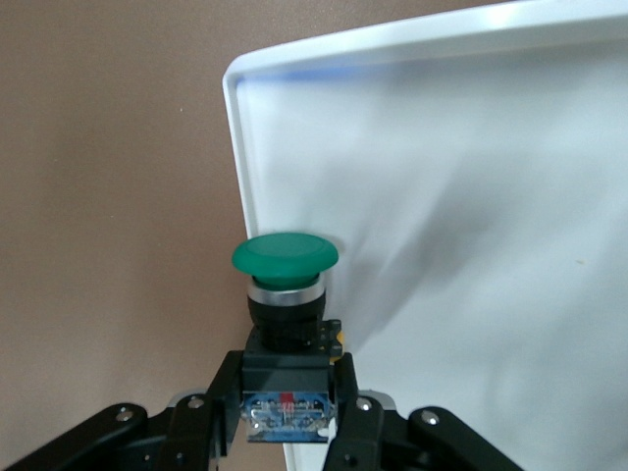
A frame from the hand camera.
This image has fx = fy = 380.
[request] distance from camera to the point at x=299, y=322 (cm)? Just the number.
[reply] 13.5
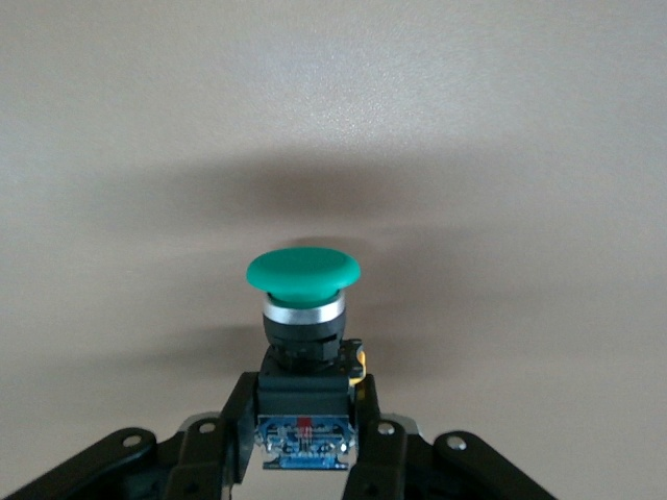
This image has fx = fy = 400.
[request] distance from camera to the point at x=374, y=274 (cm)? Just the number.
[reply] 18.8
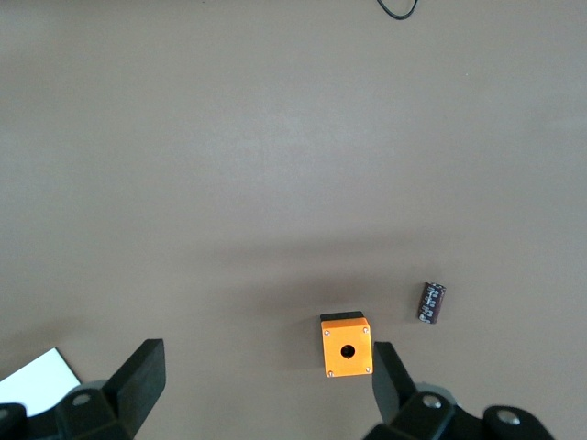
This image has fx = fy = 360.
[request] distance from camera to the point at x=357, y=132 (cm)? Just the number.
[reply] 56.2
